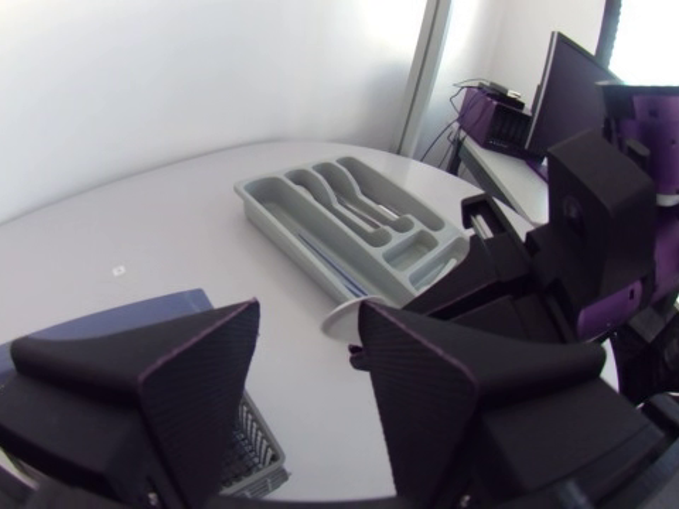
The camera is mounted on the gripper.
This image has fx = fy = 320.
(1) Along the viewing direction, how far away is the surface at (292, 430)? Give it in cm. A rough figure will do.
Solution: 29
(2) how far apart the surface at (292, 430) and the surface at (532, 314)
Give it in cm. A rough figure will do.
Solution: 26
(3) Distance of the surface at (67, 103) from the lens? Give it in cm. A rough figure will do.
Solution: 37
